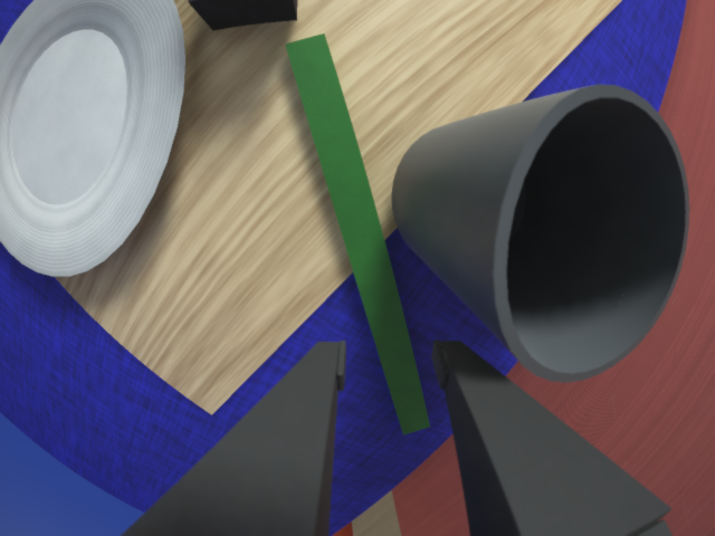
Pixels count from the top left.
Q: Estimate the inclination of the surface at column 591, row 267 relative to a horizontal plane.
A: 90 degrees.
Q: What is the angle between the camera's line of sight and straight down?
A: 18 degrees.
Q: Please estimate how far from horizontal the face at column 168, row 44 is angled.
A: 13 degrees.
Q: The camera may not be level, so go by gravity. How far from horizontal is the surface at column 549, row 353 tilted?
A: 90 degrees.
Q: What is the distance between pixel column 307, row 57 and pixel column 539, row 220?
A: 13 centimeters.
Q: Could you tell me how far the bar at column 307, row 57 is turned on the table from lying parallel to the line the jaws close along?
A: 74 degrees.
